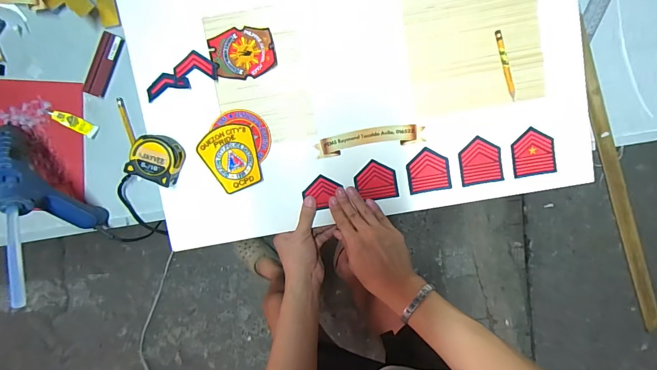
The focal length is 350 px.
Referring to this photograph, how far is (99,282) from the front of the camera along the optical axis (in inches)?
50.88

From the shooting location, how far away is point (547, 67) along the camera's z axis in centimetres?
52.6

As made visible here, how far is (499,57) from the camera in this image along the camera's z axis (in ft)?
1.707

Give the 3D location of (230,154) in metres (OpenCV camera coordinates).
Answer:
(-0.149, -0.047, 0.530)

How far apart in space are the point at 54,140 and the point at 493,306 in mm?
1398

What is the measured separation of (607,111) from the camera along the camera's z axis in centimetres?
53.6

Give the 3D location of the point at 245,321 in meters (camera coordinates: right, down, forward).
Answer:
(-0.311, 0.511, 1.313)

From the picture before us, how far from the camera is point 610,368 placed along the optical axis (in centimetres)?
137.3

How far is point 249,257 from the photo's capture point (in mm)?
1236

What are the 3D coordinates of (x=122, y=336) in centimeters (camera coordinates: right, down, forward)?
(-78.8, 57.8, 133.7)

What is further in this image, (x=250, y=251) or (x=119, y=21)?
(x=250, y=251)

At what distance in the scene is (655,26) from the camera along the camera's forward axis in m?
0.524

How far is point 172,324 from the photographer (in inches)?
51.77

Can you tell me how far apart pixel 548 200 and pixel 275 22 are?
3.905ft

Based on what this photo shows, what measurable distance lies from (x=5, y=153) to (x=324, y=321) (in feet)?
3.734

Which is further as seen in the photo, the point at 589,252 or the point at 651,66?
the point at 589,252

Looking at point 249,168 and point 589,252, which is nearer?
point 249,168

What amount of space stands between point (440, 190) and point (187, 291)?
1081mm

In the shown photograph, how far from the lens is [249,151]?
20.87 inches

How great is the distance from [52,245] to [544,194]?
1733mm

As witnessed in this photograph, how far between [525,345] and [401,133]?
123.2 cm
